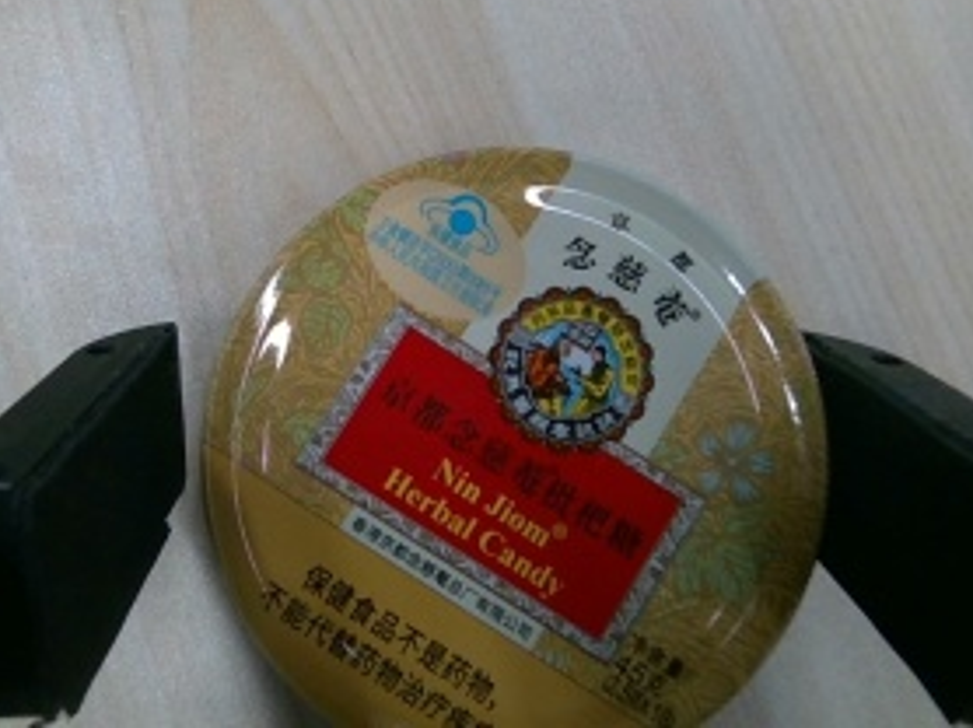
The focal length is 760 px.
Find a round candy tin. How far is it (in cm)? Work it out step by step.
Position in the image: (512, 453)
Edge pixels: (208, 439), (820, 439)
Apparent size = 820 - 208 = 612 px
Actual size ≈ 6.4 cm
Distance = focal length · actual size / apparent size = 760 · 6.4 / 612 = 7.9 cm
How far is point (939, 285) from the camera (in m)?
0.11
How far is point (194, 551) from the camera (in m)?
0.10
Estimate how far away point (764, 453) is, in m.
0.08
